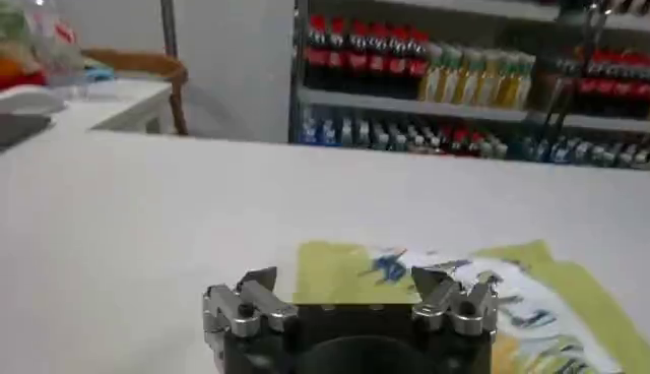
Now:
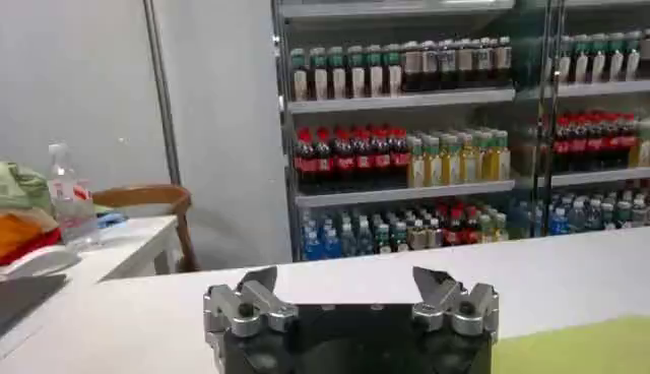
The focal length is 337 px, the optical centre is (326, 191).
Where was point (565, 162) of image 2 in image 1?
[585, 102]
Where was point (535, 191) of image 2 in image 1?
[544, 128]
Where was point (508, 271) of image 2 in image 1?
[505, 188]
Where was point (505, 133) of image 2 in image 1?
[533, 59]
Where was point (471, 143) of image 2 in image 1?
[494, 64]
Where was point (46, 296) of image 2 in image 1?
[29, 134]
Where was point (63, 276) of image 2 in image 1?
[47, 120]
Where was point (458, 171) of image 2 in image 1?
[473, 92]
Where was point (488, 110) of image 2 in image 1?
[522, 30]
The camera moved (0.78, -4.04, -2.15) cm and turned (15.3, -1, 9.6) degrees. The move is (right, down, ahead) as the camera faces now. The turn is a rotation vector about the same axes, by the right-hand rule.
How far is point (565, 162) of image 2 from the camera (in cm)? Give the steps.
Same point in image 1: (585, 102)
Lens distortion: small
Without the rotation = (585, 102) rotated by (-15.3, 1, -9.6) degrees = (571, 153)
Disparity in y = 153 - 162 = -9 px, too small to triangulate
Depth by eye ≈ 140.7 cm
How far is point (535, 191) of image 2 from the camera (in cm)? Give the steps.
Same point in image 1: (544, 128)
Lens distortion: small
Without the rotation = (544, 128) rotated by (-15.3, 1, -9.6) degrees = (540, 183)
Disparity in y = 183 - 191 = -8 px, too small to triangulate
Depth by eye ≈ 128.9 cm
